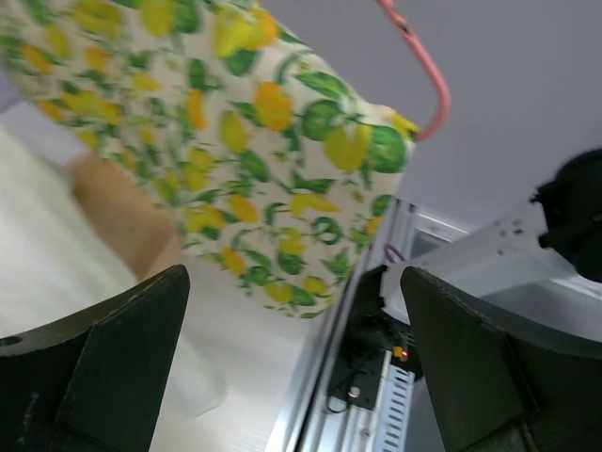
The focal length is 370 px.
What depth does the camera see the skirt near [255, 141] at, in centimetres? 19.5 cm
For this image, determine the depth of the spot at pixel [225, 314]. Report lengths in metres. 0.543 m
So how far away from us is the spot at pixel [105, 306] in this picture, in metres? 0.099 m
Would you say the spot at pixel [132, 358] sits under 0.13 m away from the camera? Yes
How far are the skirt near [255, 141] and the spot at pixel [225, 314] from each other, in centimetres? 39.9 cm
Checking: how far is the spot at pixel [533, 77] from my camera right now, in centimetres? 49.0 cm
